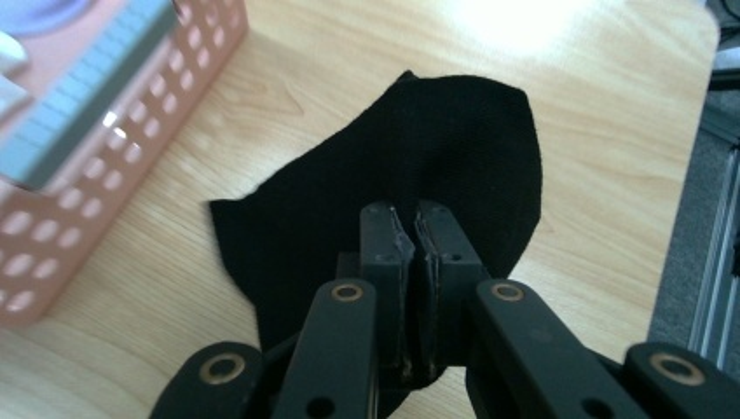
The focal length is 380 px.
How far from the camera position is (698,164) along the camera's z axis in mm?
972

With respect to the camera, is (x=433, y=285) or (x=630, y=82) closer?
(x=433, y=285)

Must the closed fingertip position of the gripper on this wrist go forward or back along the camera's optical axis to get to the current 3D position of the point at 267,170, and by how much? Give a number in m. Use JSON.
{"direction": "forward", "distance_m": 0.092}

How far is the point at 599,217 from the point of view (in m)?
0.219

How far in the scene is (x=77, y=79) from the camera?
0.120 meters

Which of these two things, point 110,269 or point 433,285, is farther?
point 110,269

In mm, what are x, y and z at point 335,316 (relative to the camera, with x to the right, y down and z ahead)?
(-6, 18, 65)

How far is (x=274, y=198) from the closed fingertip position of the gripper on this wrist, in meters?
0.099

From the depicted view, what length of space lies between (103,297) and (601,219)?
26.7 cm

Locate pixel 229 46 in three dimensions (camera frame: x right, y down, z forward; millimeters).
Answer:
(-78, -91, 211)

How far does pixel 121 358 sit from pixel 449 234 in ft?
0.562

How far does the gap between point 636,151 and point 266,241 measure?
227 mm

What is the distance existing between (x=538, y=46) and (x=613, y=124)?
0.226 ft

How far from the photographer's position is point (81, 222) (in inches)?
6.51

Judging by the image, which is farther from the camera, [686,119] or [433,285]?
[686,119]

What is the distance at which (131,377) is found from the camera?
0.567 ft

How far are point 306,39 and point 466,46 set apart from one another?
0.100 metres

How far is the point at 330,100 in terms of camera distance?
0.717 ft

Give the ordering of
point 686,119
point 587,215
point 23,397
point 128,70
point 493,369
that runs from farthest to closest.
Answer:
point 686,119 → point 587,215 → point 23,397 → point 128,70 → point 493,369

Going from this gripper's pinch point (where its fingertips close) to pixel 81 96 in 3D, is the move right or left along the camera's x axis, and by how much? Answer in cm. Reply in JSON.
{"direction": "left", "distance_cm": 10.0}

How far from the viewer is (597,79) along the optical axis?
24.4 centimetres

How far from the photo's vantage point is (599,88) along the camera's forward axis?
0.242 metres

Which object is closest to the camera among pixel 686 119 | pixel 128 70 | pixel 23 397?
pixel 128 70

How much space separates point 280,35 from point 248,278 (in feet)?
0.469

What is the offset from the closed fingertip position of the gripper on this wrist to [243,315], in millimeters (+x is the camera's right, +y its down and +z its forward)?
(-70, 45, 73)

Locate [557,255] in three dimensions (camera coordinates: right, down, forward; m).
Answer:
(0.105, 0.026, 0.211)

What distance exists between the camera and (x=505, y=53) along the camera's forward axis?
0.240m
